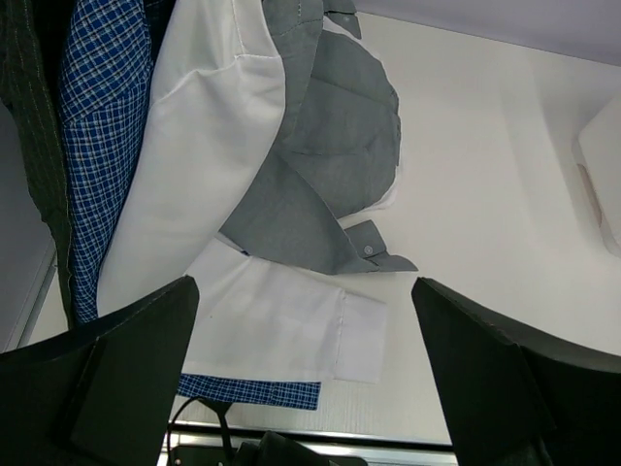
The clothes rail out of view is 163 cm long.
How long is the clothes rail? The clothes rail is 163 cm long.
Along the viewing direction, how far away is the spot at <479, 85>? The distance from the camera to the spot at <479, 85> is 26.5 inches.
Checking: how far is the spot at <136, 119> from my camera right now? Seen from the camera, the spot at <136, 119> lies at a depth of 9.8 inches.
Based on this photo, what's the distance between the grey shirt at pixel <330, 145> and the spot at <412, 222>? The spot at <412, 222> lies at a distance from the grey shirt at pixel <330, 145> of about 6.2 inches.
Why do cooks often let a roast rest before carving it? Resting helps the meat hold on to its juices when it's cut.
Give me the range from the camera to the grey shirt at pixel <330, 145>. The z-distance from the camera to the grey shirt at pixel <330, 145> is 20.3 inches.
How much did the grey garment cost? I can't tell its price from the photo.
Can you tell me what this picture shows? Two dark gripper fingers reach toward several garments, in white, grey, blue check and dark green, hanging over and lying on a pale surface.
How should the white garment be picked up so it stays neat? Grip it gently by a thick fold of fabric and lift slowly so it doesn't snag or crease.
